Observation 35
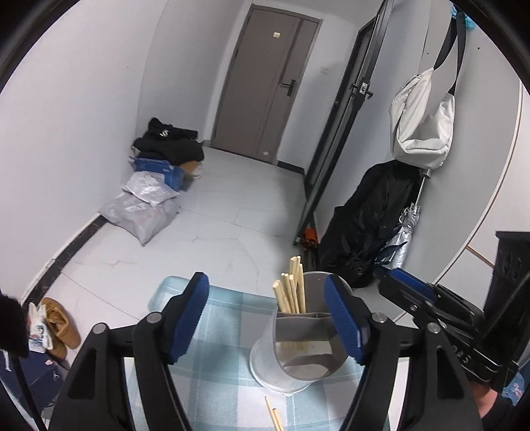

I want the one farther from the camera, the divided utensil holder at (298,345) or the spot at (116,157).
The spot at (116,157).
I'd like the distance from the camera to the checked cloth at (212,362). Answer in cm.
Approximately 25.9 centimeters.
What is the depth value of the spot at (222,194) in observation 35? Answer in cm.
Approximately 154.6 centimeters.
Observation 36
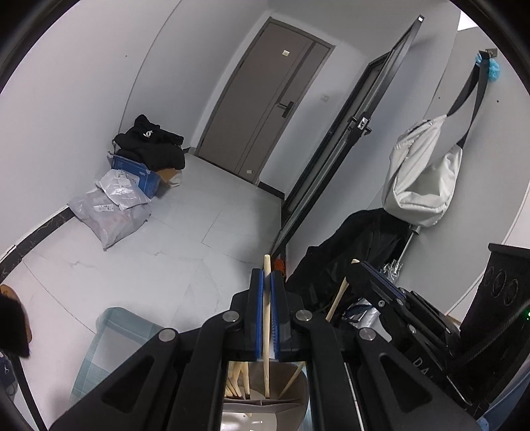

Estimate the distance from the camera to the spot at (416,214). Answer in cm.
Approximately 35.7 centimeters.
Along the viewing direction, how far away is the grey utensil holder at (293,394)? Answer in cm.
Approximately 16.5 centimeters.
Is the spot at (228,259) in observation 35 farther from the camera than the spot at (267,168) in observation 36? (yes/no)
No.
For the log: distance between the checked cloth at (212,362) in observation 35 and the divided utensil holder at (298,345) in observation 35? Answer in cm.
Approximately 13.7 centimeters.
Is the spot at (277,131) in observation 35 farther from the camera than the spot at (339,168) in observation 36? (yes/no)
Yes.
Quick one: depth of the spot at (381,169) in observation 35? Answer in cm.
Approximately 51.8 centimeters.
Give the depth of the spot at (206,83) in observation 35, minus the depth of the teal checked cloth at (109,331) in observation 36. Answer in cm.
146.3 centimeters.
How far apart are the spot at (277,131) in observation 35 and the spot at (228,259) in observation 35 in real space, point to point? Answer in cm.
Approximately 184.2 centimeters.
